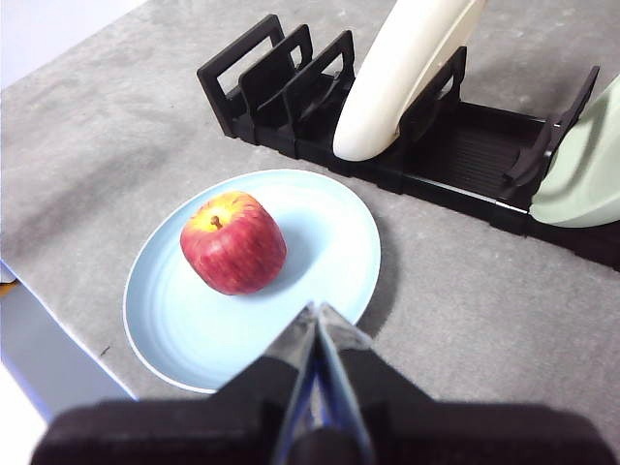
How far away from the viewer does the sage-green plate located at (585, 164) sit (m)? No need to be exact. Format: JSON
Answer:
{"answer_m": 0.34}
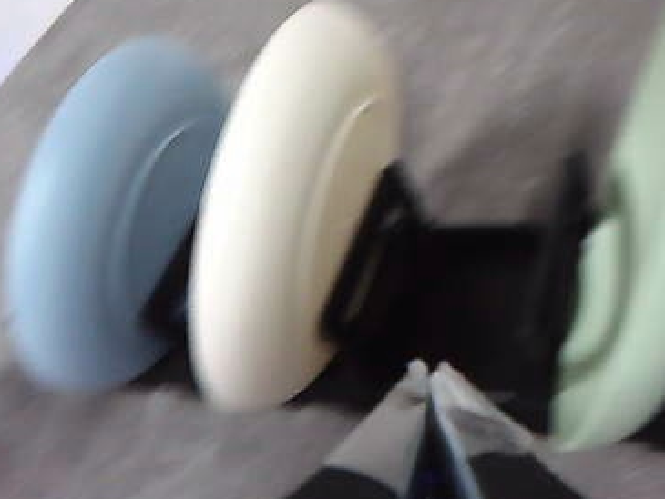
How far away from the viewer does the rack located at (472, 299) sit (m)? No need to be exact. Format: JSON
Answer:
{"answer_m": 0.44}
